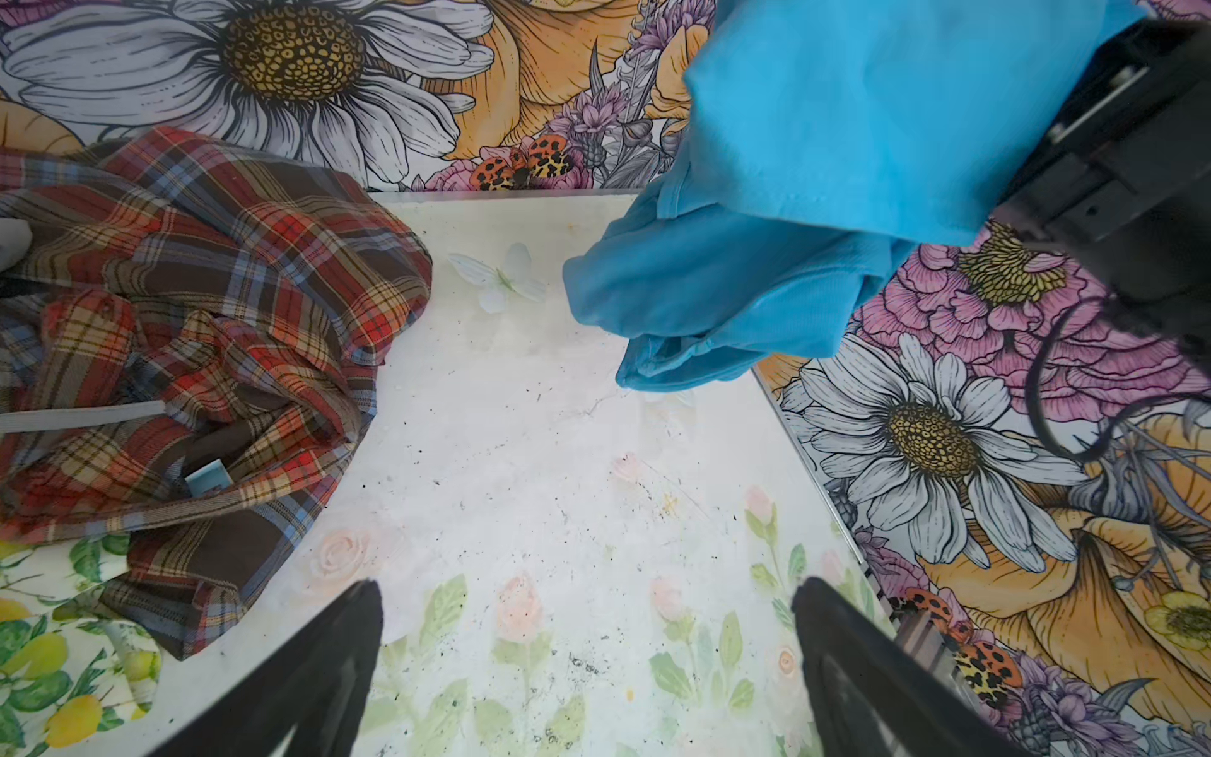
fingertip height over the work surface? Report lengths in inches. 12.2 inches
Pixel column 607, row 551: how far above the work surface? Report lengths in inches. 0.0 inches
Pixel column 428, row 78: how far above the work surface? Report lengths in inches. 4.8 inches
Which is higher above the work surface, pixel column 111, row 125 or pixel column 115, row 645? pixel column 111, row 125
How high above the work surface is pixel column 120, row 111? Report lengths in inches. 2.5 inches
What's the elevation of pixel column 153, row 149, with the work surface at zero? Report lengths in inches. 2.0 inches
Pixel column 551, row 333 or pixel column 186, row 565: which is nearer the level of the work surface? pixel column 551, row 333
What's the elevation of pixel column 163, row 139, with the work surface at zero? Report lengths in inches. 2.1 inches
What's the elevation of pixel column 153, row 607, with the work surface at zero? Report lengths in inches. 1.0 inches
